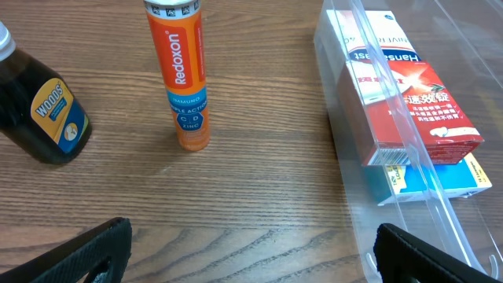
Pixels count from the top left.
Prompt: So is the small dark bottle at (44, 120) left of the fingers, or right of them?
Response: left

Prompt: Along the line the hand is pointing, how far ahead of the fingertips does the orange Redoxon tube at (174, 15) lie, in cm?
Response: 6.3

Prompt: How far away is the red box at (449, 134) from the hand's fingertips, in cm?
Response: 16.0

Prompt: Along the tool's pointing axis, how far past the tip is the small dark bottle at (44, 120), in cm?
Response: 8.7

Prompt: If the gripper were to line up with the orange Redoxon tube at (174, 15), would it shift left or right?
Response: left

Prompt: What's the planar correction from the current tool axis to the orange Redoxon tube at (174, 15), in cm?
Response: left: 3.6 and up: 7.3

